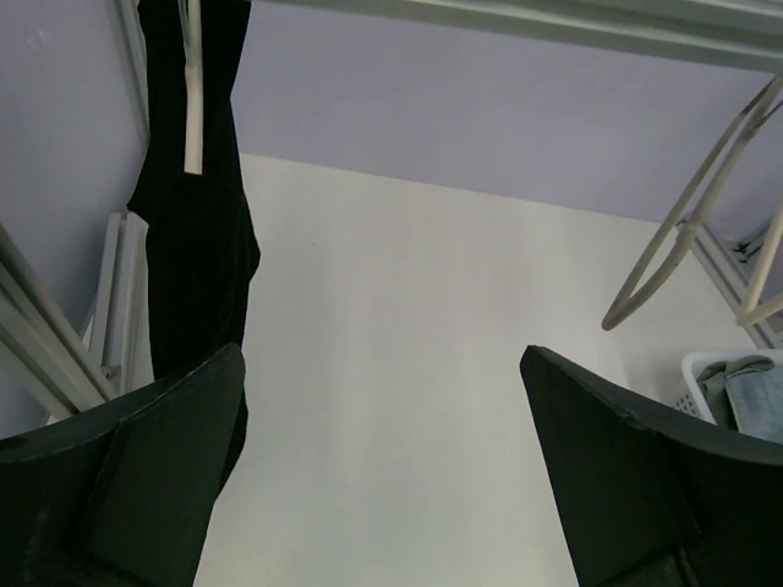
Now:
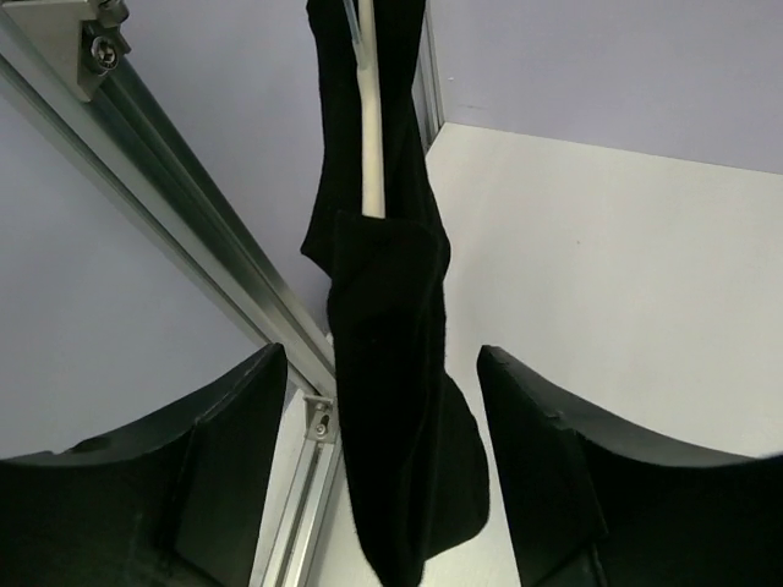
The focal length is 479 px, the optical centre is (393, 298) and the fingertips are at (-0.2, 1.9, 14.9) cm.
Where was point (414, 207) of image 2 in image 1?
[228, 172]
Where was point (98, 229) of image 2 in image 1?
out of view
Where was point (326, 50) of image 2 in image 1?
[155, 48]
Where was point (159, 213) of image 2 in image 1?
out of view
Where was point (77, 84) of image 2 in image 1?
out of view
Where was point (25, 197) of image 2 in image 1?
out of view
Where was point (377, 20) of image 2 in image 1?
[203, 33]
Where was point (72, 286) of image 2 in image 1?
out of view
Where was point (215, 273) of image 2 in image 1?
out of view
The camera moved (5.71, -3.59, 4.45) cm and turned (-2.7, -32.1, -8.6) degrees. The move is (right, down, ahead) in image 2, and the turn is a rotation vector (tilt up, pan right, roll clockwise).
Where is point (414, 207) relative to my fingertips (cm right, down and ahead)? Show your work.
In image 1: (228, 172)
Lens distortion: small
Without the rotation = (228, 172) rotated by (2.7, 32.1, 8.6) degrees = (526, 147)
Disparity in x = 526 − 414 = 112 px
Pixels from centre = 526 − 393 = 133 px
Depth = (focal length × move right − pixels from centre × move ahead) / disparity = (479 × 5.71 − 133 × 4.45) / 112 = (2735.09 − 591.85) / 112 = 2143.24 / 112 = 19.1 cm
Right of the camera = (x − centre x) × depth / focal length = (414 − 393) × 19.1 / 479 = 0.8 cm
Down from the camera = (y − centre y) × depth / focal length = (207 − 298) × 19.1 / 479 = -3.6 cm
From the fingertips = (right, down, depth) − fingertips = (0.8, -3.6, 19.1) − (-0.2, 1.9, 14.9) = (1.0, -5.5, 4.2) cm
Between the fingers? no
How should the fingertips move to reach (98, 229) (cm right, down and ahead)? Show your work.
In image 1: out of view, so can't triangulate
Estimated depth ≈ 27.2 cm
Right of the camera ≈ -17.0 cm
Down from the camera ≈ -4.0 cm
From the fingertips = (right, down, depth) − fingertips = (-17.0, -4.0, 27.2) − (-0.2, 1.9, 14.9) = (-16.8, -5.9, 12.3) cm
Between the fingers? no
